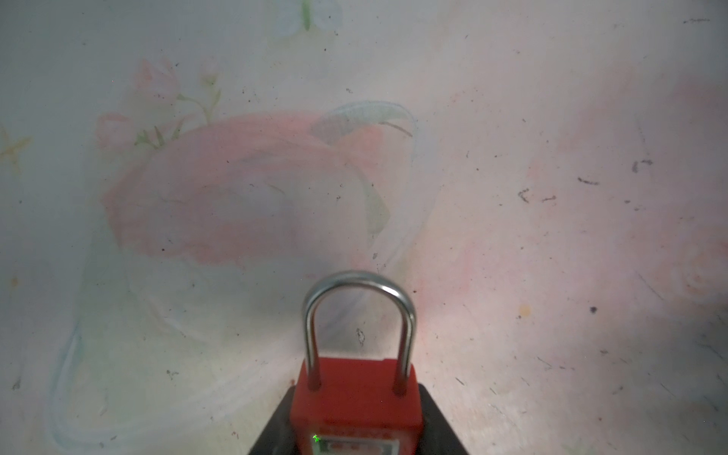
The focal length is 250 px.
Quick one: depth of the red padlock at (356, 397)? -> 3.1 inches
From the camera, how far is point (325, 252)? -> 5.5 inches
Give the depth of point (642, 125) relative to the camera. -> 4.9 inches
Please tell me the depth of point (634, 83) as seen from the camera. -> 4.9 inches
